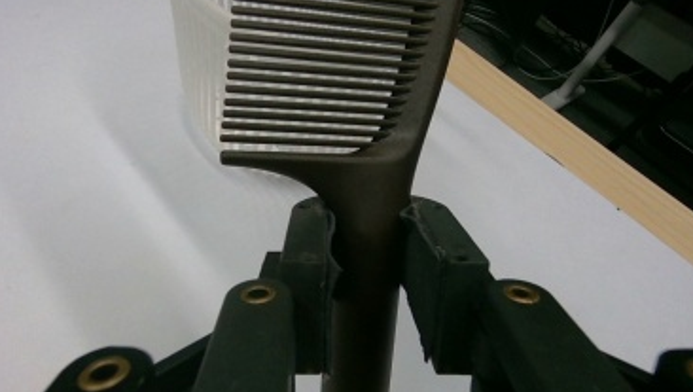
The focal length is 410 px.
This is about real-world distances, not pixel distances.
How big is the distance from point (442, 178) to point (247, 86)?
0.204 m

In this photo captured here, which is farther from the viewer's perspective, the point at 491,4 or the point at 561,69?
the point at 491,4

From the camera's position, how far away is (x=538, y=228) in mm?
261

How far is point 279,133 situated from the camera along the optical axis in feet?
0.277

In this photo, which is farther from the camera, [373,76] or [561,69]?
[561,69]

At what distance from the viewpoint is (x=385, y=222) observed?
8.8 centimetres

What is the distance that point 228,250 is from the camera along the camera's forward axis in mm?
206

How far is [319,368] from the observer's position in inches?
2.89

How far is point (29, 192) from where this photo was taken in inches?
7.86

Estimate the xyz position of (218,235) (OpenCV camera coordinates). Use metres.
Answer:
(-0.066, 0.021, 0.209)

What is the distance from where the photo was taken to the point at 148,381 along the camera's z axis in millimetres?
56

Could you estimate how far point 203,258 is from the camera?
20.0 centimetres

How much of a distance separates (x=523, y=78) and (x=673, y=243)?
1433mm

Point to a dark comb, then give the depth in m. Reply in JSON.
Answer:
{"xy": [339, 93], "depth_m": 0.084}

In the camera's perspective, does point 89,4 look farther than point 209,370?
Yes

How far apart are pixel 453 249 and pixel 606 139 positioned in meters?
1.668

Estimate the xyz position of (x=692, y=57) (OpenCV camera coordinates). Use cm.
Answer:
(100.3, -40.1, 123.4)

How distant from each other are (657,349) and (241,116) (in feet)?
0.860
